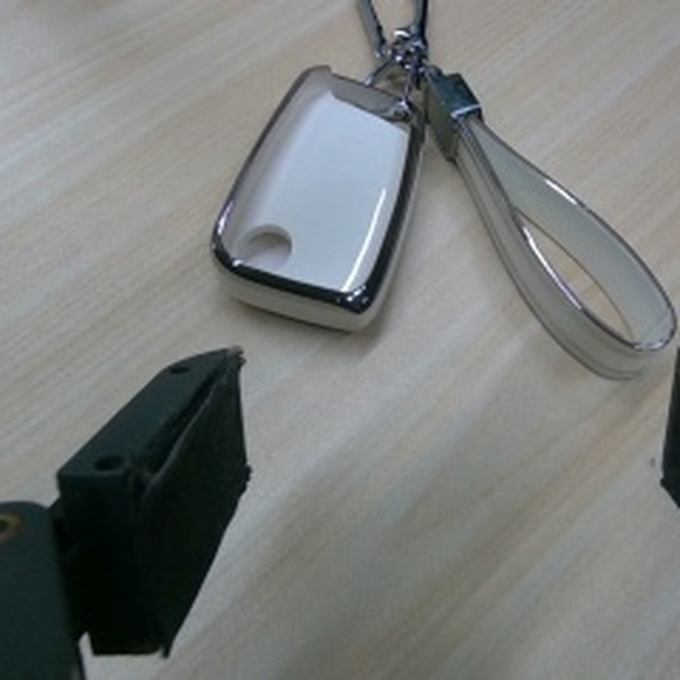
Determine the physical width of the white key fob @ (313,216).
4.2 centimeters
